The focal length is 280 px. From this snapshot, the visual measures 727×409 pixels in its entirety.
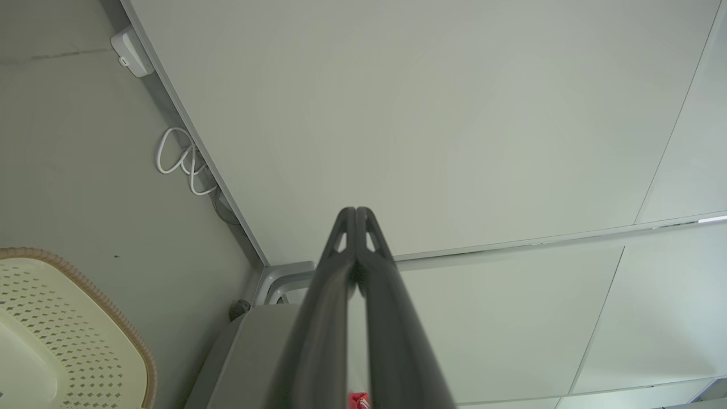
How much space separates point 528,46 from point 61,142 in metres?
0.894

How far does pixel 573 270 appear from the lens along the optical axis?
0.888 metres

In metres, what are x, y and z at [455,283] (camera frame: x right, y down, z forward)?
(0.322, 0.304, 0.959)

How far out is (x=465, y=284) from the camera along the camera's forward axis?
958mm

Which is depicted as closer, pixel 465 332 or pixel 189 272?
pixel 189 272

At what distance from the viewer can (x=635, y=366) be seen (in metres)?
1.209

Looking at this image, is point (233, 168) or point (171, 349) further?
point (233, 168)

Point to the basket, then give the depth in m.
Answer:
(62,335), 0.357 m

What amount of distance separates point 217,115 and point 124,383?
1.788 ft

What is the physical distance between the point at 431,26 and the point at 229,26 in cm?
41.4

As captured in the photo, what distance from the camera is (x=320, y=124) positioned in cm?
66.9

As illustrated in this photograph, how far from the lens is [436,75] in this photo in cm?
60.1

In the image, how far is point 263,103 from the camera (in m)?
0.642

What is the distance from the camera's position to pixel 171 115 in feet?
2.332

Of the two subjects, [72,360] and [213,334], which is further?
[213,334]

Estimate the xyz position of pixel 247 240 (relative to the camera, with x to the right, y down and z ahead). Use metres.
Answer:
(-0.409, 0.158, 0.975)

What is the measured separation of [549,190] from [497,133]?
245mm

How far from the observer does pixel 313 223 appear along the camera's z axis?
0.841 m
